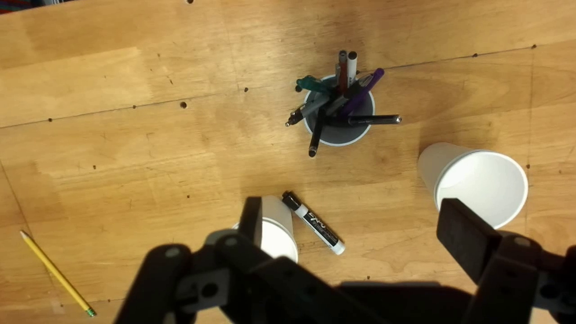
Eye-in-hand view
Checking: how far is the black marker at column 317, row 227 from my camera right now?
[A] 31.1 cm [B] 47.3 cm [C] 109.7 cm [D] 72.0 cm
B
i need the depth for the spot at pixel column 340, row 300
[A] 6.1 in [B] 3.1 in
B
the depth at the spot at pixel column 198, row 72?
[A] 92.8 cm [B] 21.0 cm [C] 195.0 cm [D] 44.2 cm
D
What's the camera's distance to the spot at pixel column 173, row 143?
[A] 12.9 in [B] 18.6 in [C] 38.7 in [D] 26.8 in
B
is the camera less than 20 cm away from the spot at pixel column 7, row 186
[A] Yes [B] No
B
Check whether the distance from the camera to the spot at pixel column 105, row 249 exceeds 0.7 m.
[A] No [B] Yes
A
